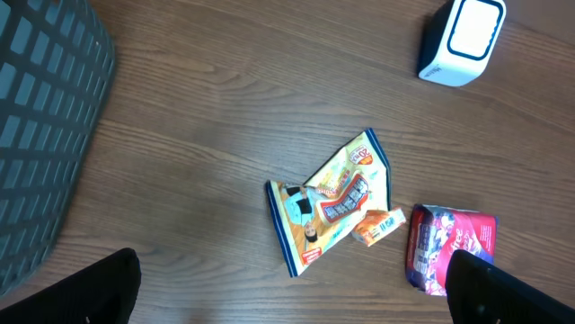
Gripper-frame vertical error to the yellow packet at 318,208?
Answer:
down by 6.7 inches
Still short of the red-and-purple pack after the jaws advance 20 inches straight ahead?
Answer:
no
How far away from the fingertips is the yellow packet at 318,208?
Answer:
approximately 13.0 inches
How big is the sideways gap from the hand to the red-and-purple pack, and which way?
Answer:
right by 9.5 inches
